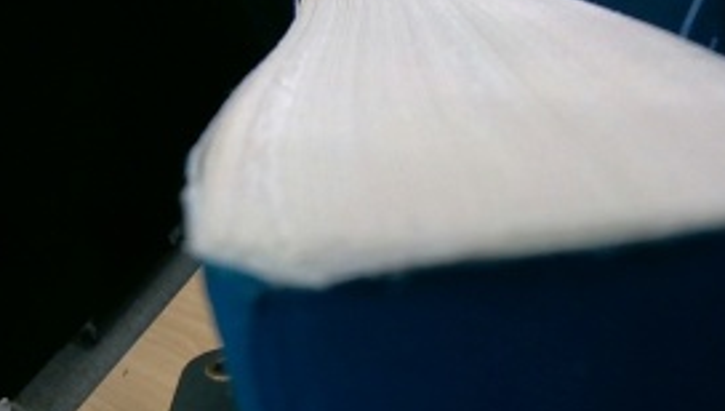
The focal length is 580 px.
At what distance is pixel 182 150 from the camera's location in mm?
1766

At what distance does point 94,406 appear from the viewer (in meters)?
0.59

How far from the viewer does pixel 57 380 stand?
5.349 feet

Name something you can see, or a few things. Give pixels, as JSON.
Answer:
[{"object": "white page block", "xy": [563, 142]}]

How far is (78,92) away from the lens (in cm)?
146.3

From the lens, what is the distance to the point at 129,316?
68.10 inches

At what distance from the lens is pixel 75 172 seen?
150.1cm

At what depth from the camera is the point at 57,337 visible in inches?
61.15

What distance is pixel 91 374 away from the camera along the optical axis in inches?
62.78

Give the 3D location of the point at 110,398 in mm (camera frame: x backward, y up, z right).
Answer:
(-592, -199, -259)
